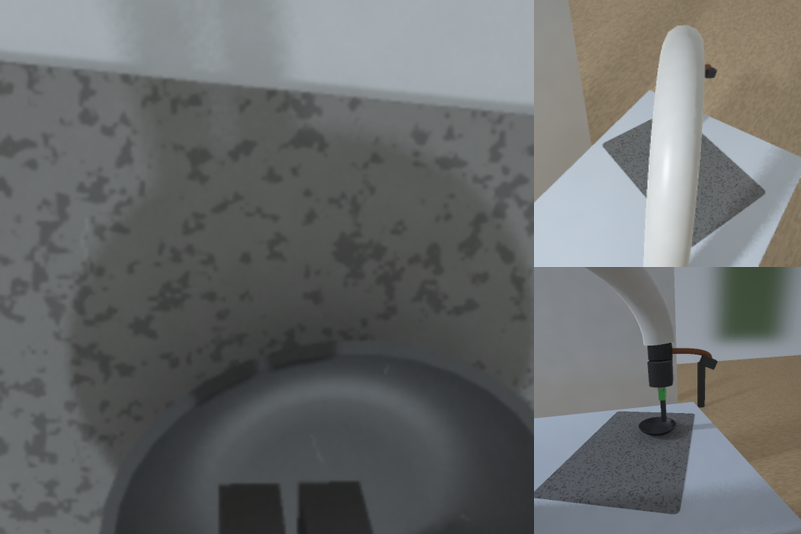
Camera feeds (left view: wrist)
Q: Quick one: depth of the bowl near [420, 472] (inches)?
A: approximately 7.7 inches
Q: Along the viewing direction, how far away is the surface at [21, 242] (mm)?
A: approximately 170 millimeters
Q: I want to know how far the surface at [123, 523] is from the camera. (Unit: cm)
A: approximately 17.8 centimeters
